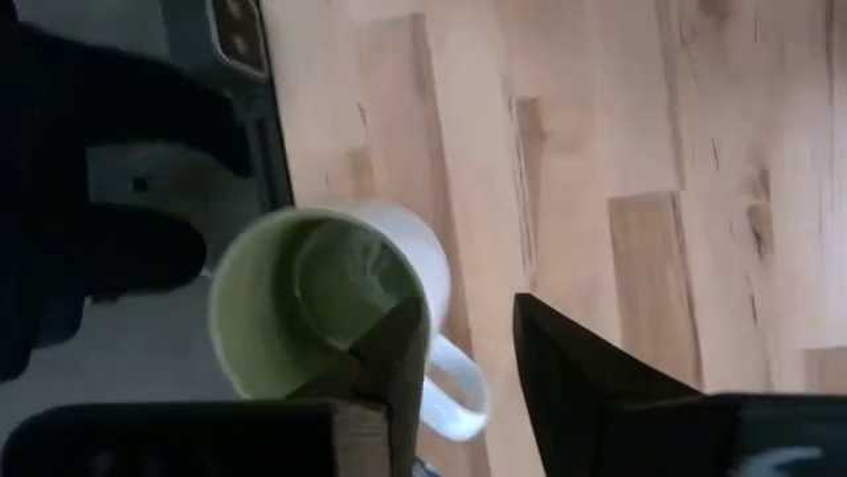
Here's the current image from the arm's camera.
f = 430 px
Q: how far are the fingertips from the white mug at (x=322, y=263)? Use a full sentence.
Distance from the claw tips to the white mug at (x=322, y=263) is estimated at 0.170 metres.
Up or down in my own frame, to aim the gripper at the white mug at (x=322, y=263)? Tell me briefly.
The gripper should go down.
